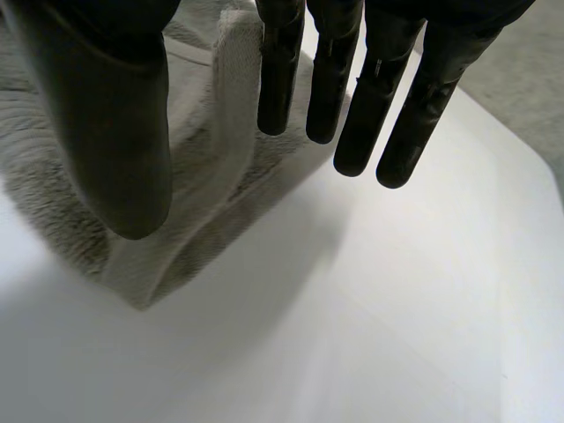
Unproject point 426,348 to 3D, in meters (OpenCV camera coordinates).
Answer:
(0.084, 0.079, 0.195)

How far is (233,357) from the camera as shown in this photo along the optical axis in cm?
14.2

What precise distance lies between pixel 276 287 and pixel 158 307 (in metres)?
0.056

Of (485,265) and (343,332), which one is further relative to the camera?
(485,265)

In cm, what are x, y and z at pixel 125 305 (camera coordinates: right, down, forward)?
(-5.9, 3.7, 13.4)

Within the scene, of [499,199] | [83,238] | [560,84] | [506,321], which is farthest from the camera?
[560,84]

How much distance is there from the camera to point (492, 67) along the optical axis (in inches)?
21.96

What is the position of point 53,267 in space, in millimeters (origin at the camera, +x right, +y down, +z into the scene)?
(-85, 22, 130)

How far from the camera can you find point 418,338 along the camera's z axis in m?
0.196

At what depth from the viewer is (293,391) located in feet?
0.480

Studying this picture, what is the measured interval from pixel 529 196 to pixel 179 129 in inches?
17.26

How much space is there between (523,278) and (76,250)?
0.335 m

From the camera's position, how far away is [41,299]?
0.124m

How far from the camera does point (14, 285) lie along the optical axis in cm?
12.2

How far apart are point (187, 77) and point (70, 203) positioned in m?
0.107

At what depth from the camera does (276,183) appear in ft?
0.681

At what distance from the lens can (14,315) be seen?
0.118 m

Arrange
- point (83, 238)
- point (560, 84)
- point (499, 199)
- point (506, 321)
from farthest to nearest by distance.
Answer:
point (560, 84) > point (499, 199) > point (506, 321) > point (83, 238)

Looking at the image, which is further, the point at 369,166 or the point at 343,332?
the point at 369,166

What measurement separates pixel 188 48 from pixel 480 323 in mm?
264

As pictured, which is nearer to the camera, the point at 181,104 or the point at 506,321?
the point at 181,104

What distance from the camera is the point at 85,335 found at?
123mm
